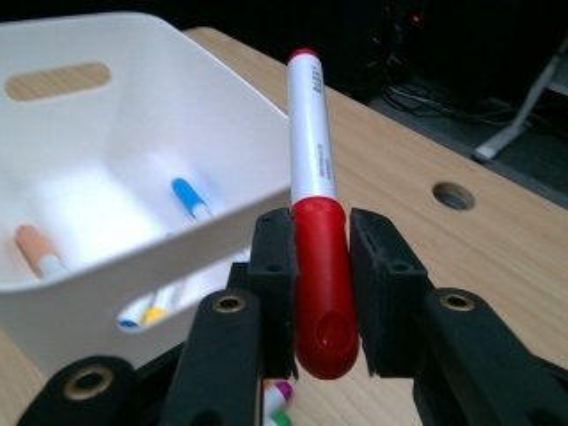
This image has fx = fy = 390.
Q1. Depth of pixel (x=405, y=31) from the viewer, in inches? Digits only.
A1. 72.9

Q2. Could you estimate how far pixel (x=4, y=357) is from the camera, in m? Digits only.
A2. 0.261

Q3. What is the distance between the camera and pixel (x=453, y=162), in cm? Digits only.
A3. 47.9

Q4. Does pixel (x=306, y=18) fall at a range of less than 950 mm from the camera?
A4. No

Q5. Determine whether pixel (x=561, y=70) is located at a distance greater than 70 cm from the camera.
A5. Yes

